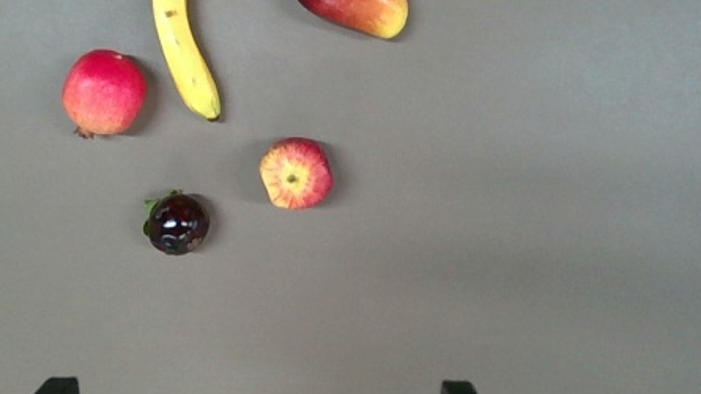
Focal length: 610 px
If the photo were a map with north at the top, would the small dark fruit @ (175, 226) be north of the pinkish-red round fruit @ (106, 84)?
A. no
B. yes
A

In top-left-origin pixel coordinates, is the y of the small dark fruit @ (175, 226) minus the y of the pinkish-red round fruit @ (106, 84) negative or positive?
A. negative
B. positive
B

